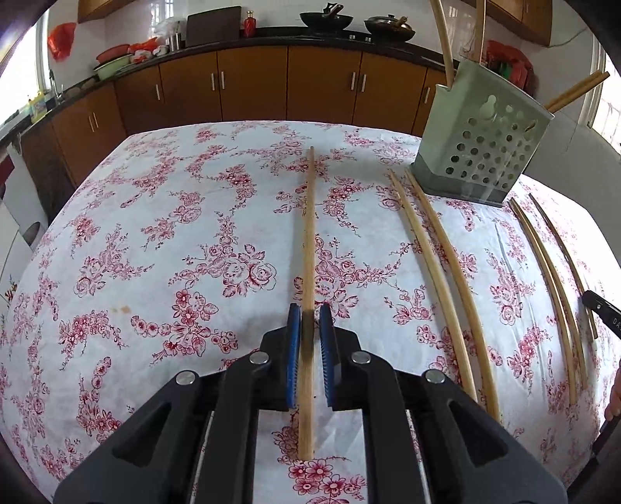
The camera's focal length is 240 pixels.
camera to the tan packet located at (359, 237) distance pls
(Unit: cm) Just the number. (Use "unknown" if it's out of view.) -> unknown
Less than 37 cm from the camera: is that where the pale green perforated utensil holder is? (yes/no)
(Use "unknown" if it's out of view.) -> Yes
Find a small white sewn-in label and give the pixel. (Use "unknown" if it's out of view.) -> unknown
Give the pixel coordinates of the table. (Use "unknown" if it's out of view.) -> (155, 233)
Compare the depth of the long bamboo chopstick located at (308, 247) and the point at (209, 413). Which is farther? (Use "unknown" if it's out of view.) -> long bamboo chopstick located at (308, 247)
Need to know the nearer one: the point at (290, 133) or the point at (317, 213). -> point at (317, 213)
